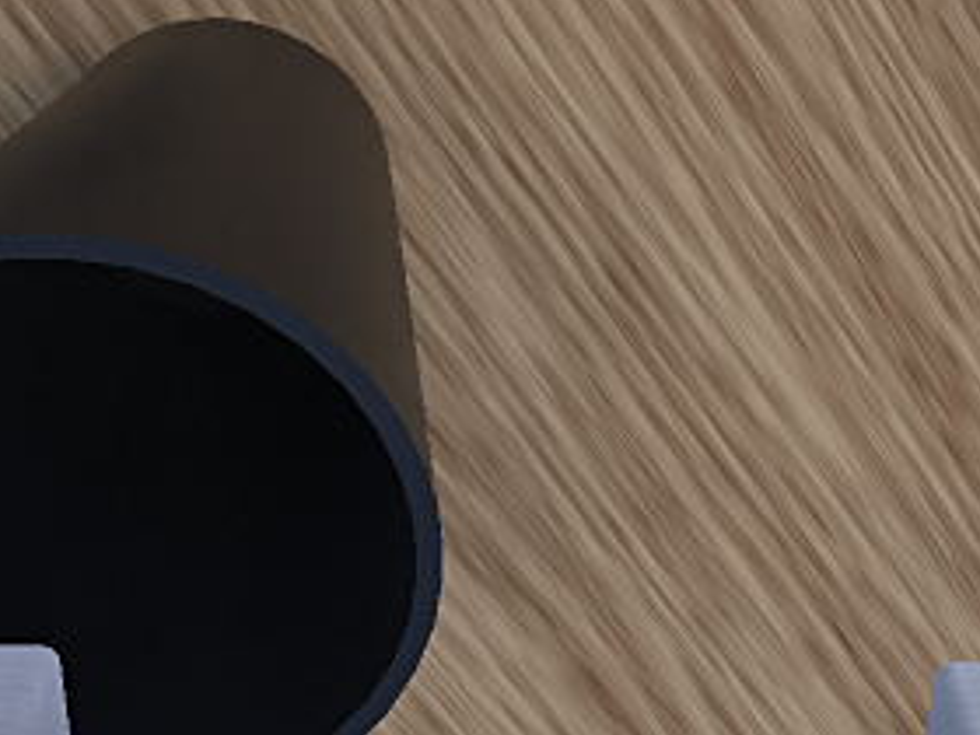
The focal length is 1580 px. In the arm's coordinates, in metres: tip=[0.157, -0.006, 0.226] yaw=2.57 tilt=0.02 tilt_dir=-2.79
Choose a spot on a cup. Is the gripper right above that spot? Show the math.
Cup: at (117, 435)
Where the gripper would land: (495, 39)
Gap right in the image: about -0.059 m
Gap up in the image: about -0.052 m
Image right, in the arm's axes = (cos(yaw), sin(yaw)) = (cos(2.57), sin(2.57)) = (-0.841, 0.541)
Image up, in the arm's axes = (-sin(yaw), cos(yaw)) = (-0.541, -0.841)
Move = gap right * image right + gap up * image up = -0.059 * (-0.841, 0.541) + (-0.052) * (-0.541, -0.841) = (0.078, 0.012) m
Target = tip + move = (0.157, -0.006) + (0.078, 0.012) = (0.235, 0.006) m
Length of the move = sqrt(0.078^2 + 0.012^2) = 0.079 m
Lined up (within 0.02 m)? 0.079 >= 0.02, so no
